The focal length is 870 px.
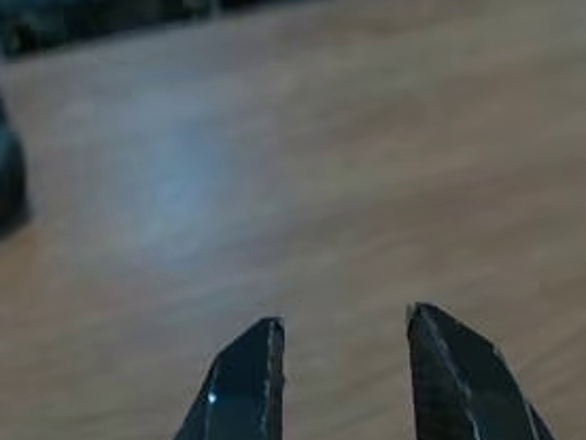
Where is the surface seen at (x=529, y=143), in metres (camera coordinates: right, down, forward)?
(0.102, -0.033, 0.374)

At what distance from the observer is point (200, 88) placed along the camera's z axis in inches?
17.70

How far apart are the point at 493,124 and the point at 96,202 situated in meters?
0.18

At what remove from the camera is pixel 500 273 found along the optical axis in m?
0.30

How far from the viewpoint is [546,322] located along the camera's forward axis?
27.4cm

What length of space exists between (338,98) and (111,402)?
0.712 feet

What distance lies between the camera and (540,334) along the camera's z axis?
10.54 inches

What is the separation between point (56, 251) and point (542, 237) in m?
0.18

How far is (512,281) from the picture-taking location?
0.960 ft

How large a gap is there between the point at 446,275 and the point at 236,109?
6.59 inches

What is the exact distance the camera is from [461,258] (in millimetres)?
307

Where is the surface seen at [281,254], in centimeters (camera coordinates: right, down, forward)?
(-0.4, 1.2, 31.7)

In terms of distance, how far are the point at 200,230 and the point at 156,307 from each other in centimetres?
4.8

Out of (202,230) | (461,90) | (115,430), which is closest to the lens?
(115,430)

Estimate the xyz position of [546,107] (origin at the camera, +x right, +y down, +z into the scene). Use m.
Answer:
(0.117, -0.052, 0.402)

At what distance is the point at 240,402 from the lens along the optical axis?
83 mm

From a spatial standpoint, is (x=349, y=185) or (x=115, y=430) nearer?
(x=115, y=430)

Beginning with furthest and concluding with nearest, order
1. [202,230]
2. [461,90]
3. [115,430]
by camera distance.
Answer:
[461,90], [202,230], [115,430]

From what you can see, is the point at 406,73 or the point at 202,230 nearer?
the point at 202,230

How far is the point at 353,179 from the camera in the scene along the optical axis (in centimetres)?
35.9

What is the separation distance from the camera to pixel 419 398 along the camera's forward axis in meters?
0.10

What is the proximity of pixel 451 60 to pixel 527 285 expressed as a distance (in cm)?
19.8
